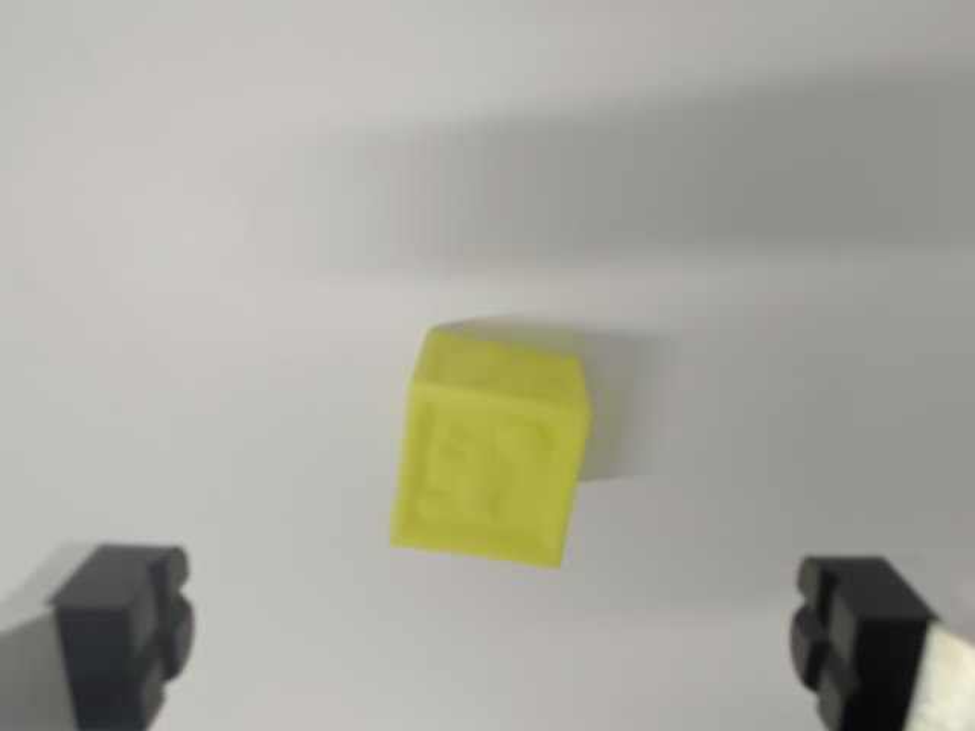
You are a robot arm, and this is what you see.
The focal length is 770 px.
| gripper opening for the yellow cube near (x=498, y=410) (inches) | 2.0 |
